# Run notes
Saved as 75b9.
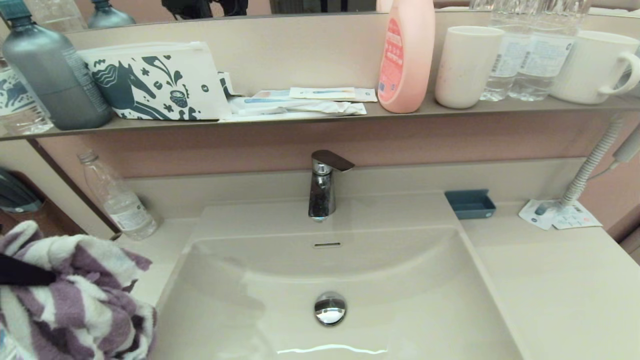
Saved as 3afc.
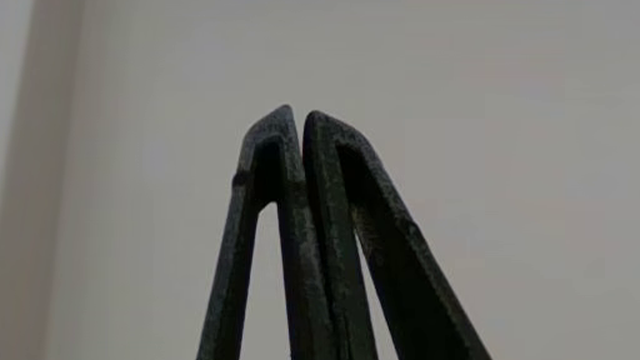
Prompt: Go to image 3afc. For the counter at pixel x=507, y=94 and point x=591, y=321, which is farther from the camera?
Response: the counter at pixel x=507, y=94

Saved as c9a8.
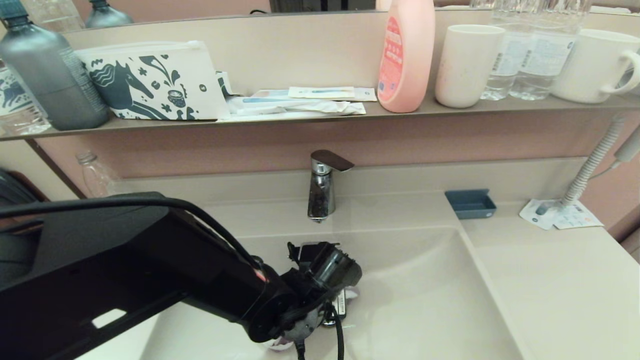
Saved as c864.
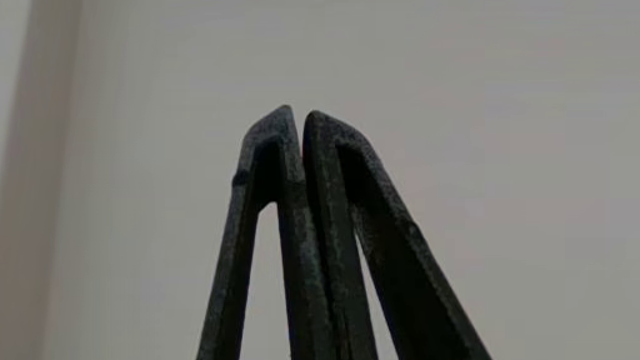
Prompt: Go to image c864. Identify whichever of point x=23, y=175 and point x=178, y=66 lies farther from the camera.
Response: point x=178, y=66

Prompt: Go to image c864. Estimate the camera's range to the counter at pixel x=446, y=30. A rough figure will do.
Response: 0.37 m

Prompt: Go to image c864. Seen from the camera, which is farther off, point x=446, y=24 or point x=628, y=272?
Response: point x=446, y=24

